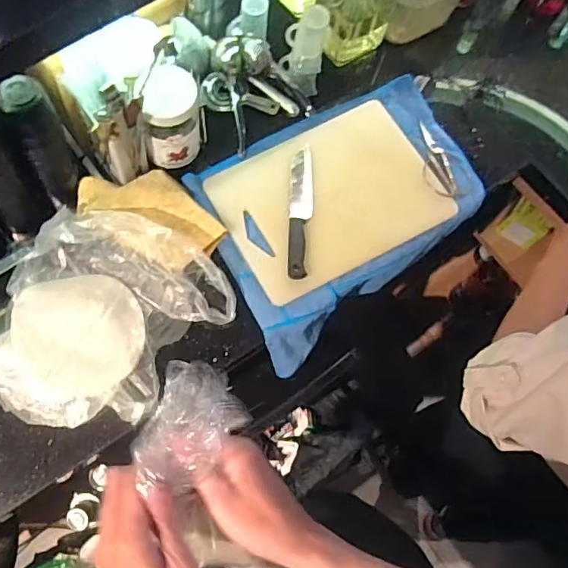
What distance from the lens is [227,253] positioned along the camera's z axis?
2.567 ft

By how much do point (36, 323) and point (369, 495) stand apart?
1070mm

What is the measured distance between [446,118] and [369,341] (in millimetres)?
695

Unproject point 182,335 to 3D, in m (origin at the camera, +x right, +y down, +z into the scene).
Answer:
(-0.154, 0.080, 0.737)

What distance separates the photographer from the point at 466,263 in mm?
1498

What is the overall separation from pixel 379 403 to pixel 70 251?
1.077 metres

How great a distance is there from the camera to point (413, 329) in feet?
5.041

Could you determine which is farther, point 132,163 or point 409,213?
point 409,213

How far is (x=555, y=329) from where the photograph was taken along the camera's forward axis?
1.658 ft

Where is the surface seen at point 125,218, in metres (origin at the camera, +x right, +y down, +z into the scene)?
(-0.229, -0.093, 0.702)

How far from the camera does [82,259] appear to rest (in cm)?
73.6

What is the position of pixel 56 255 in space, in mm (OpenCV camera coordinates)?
(-343, -43, 719)

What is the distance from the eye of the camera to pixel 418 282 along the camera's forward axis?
1.513m

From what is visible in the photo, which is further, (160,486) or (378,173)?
(378,173)

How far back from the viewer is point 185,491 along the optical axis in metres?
0.364

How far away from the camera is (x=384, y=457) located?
4.624 ft

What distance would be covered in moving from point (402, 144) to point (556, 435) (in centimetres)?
55.1

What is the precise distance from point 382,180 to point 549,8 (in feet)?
1.568

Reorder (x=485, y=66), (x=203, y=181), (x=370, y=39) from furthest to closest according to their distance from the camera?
(x=485, y=66)
(x=370, y=39)
(x=203, y=181)

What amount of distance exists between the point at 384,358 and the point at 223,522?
120.5cm

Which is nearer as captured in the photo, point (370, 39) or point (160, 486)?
point (160, 486)

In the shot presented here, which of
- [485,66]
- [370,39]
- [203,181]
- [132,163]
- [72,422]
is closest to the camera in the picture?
[72,422]

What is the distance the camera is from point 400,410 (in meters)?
1.540
